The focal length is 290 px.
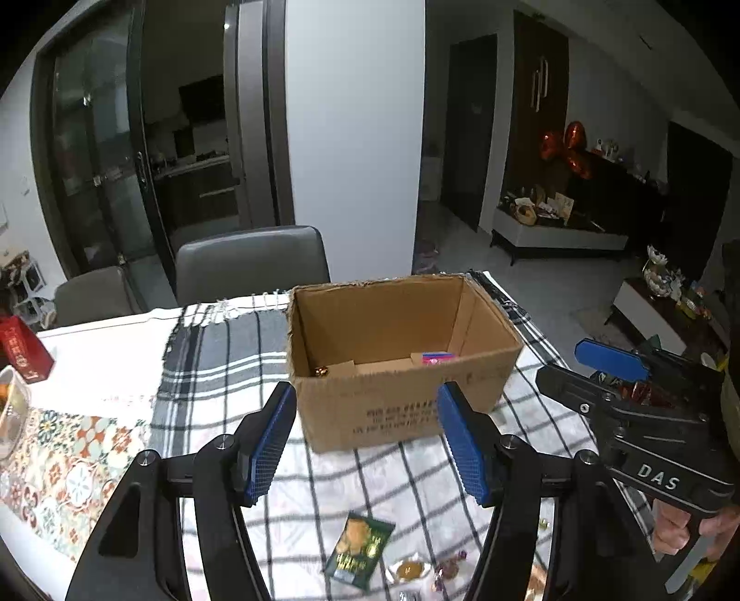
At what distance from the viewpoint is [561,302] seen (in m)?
1.765

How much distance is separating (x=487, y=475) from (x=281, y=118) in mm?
1272

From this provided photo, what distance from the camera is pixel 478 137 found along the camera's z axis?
7.291 feet

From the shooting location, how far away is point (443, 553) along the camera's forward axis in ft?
0.723

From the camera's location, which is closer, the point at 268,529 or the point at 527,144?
the point at 268,529

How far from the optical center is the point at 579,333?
1.513 metres

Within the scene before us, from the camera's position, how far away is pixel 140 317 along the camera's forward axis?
0.520 meters

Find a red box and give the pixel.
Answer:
(21,349)

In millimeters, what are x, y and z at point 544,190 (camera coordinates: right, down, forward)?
(1628, -1133, 2051)

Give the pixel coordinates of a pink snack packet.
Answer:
(437, 357)

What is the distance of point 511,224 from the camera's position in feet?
6.646

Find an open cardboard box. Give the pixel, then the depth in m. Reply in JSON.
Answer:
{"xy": [398, 407], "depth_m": 0.273}

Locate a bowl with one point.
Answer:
[9, 416]

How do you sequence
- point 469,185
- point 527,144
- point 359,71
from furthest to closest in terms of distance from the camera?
point 469,185 → point 527,144 → point 359,71

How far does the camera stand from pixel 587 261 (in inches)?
92.34

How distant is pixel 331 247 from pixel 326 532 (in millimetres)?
1274

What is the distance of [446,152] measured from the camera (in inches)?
112.83

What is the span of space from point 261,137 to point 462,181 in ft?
7.748

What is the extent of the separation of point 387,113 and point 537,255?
1.989 m

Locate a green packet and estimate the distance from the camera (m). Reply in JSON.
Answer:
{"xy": [359, 550], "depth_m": 0.220}

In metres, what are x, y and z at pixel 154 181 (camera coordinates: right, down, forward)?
(-1.076, -0.673, 1.027)

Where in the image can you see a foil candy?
(323, 371)

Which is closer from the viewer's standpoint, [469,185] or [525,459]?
[525,459]
